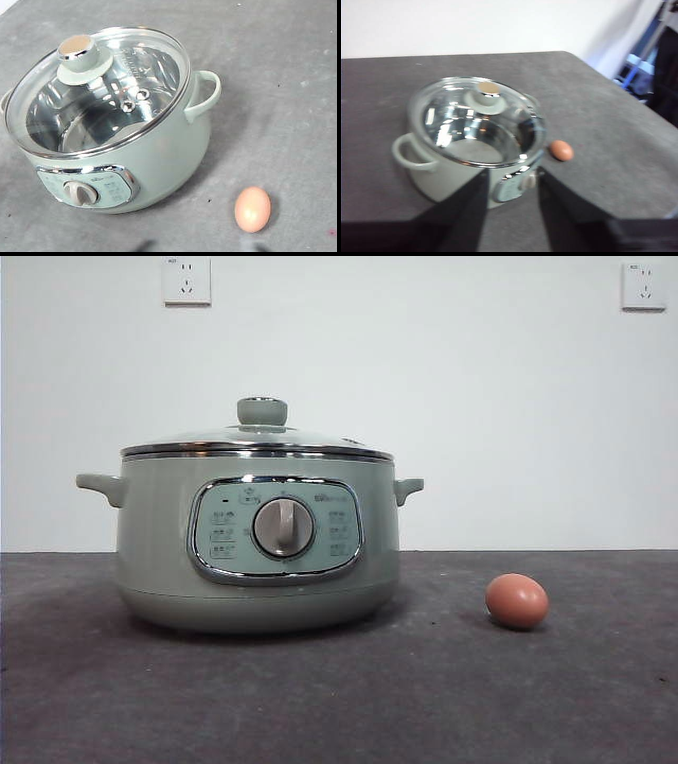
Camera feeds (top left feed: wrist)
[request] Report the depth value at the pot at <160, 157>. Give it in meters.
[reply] 0.424 m.
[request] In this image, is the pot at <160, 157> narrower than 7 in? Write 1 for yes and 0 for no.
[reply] 0
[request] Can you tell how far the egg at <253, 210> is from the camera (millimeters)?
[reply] 422 mm.
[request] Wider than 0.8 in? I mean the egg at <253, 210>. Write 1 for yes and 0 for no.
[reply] 1
